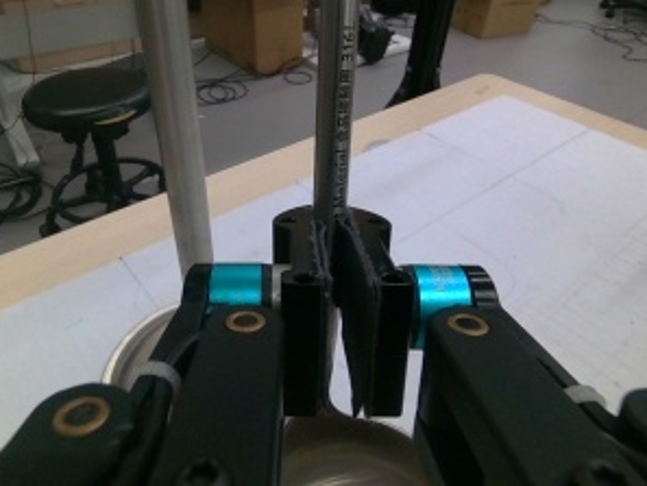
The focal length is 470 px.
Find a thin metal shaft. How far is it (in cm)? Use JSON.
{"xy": [171, 49], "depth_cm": 17.2}
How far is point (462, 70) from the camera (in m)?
2.73
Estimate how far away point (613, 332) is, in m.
0.36
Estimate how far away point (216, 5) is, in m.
2.46
